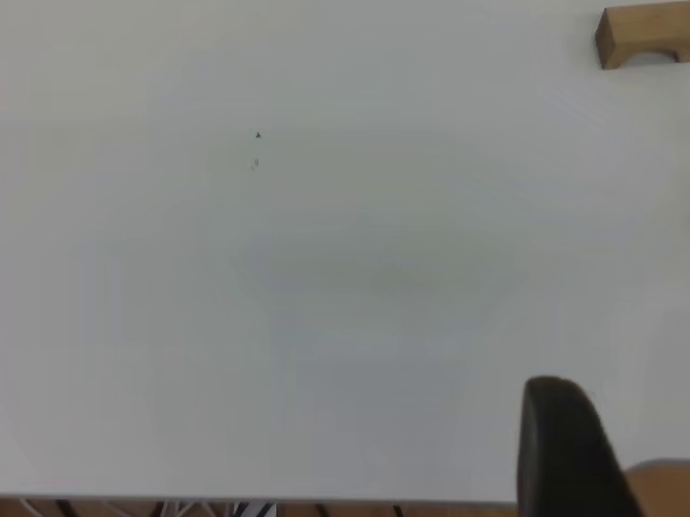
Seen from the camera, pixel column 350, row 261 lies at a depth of 52.1 cm.
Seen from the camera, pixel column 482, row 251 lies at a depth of 51.9 cm.
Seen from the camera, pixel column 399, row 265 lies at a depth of 51.8 cm.
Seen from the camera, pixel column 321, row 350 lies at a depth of 49.7 cm.
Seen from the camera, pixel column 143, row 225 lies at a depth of 53.8 cm.
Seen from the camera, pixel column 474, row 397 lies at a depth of 48.1 cm.
